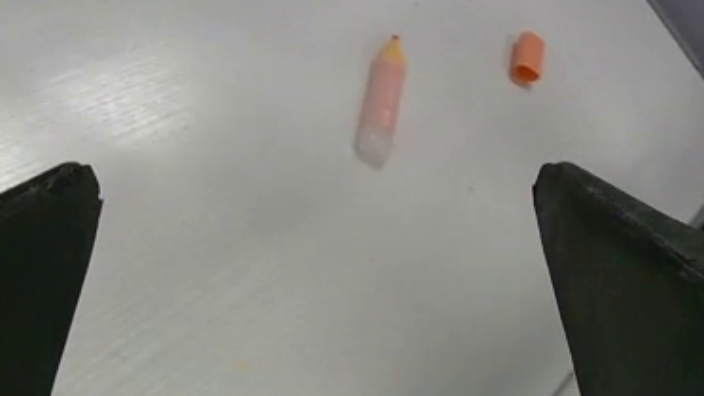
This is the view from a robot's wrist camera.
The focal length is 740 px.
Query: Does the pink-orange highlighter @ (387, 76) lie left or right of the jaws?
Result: Right
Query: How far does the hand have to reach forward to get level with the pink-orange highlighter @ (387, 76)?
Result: 25.5 centimetres
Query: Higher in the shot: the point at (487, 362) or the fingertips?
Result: The fingertips
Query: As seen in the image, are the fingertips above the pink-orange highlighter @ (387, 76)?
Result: No
